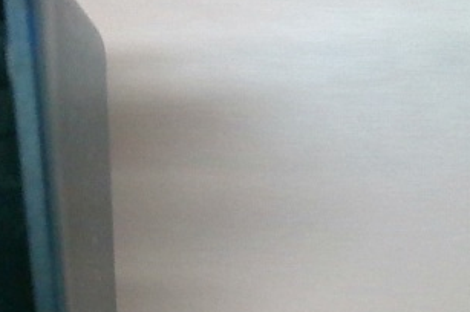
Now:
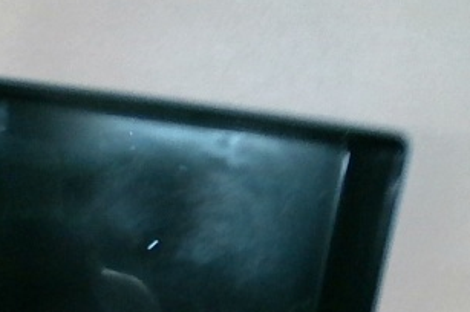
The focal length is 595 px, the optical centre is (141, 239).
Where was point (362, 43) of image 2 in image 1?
out of view
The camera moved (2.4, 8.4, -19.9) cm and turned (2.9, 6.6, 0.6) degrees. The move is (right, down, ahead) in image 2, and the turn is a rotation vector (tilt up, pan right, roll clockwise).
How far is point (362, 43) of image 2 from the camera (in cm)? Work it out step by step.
In image 1: out of view, so can't triangulate
Estimated depth: about 47.2 cm
